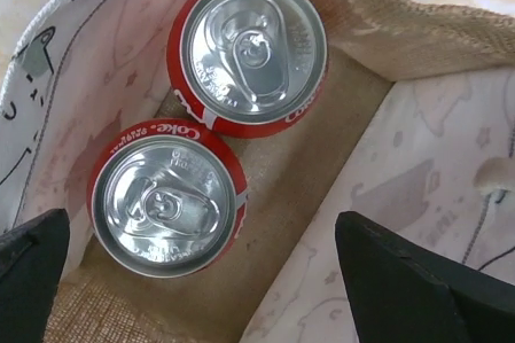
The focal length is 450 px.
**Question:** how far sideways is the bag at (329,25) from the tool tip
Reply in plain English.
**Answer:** The lateral move that lines the hand up with the bag at (329,25) is 5 cm to the right.

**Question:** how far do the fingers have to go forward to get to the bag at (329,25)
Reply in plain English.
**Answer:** Measured along the approach axis, the fingertips are short of the bag at (329,25) by 7 cm.

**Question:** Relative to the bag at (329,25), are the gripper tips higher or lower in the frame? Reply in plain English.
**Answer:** The gripper tips are lower in the frame.

